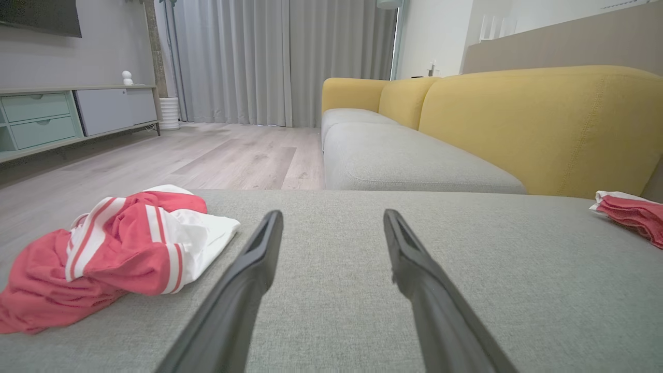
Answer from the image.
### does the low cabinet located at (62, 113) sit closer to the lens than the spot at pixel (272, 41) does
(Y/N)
Y.

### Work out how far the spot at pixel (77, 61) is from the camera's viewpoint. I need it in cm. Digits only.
195.9

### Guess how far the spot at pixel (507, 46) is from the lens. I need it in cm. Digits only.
131.3

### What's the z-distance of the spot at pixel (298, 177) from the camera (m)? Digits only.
1.653

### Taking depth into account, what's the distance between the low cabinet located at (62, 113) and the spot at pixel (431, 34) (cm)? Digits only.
287.5

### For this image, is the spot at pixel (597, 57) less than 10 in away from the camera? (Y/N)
N.

